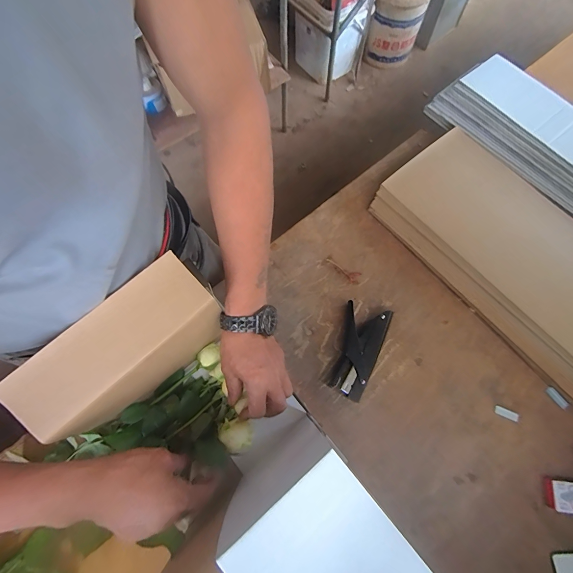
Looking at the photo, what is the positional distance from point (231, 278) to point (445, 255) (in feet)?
1.20

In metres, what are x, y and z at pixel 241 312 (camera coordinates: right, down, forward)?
(-0.055, 0.032, 0.385)

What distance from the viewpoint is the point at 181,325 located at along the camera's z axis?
1.132 feet

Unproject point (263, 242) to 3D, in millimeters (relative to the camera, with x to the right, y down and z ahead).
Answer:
(-28, -53, 381)

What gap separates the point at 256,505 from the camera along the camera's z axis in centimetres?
40.8

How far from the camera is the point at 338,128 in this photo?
151.3cm

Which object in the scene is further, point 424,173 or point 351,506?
point 424,173

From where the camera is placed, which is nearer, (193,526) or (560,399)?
(193,526)

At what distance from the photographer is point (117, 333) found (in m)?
0.33

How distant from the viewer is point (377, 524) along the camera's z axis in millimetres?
258

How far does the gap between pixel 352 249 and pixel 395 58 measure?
4.881 feet

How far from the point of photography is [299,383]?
1.613 feet

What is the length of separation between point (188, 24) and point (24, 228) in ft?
0.61

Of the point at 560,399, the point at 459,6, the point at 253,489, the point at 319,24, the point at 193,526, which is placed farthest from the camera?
the point at 459,6

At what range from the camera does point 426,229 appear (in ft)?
1.75

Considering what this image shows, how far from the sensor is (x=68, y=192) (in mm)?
225

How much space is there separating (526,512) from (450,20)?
2.13 meters

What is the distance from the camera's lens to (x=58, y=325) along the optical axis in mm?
315

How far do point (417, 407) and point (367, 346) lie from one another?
12.1 centimetres

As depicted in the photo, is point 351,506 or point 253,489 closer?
point 351,506

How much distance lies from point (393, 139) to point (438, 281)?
1.15 metres

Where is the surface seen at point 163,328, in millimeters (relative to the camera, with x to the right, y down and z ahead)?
(-133, 46, 341)

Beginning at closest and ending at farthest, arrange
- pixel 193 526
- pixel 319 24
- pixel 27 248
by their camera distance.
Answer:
pixel 27 248, pixel 193 526, pixel 319 24
